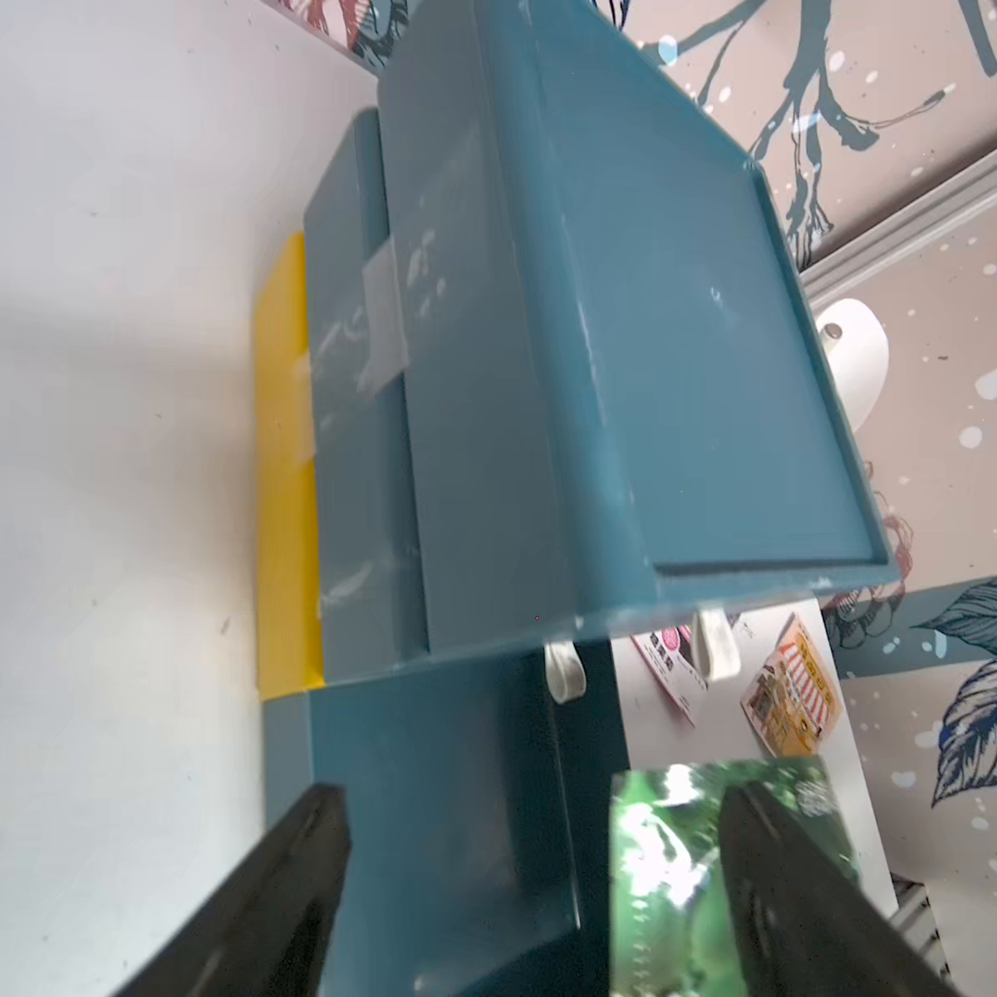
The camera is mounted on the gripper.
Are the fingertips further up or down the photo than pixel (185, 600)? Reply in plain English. The fingertips are further down in the photo.
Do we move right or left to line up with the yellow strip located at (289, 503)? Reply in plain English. To center on the yellow strip located at (289, 503), the arm must translate left.
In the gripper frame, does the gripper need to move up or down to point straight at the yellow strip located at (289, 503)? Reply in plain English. To aim directly at the yellow strip located at (289, 503), the end effector must shift, in its own frame, down.
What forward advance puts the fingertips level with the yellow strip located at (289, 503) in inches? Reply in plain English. Along where the gripper points, the separation between its tips and the yellow strip located at (289, 503) is 6.0 inches.
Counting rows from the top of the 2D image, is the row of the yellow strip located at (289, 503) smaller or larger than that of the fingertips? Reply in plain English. The row number is smaller for the yellow strip located at (289, 503).
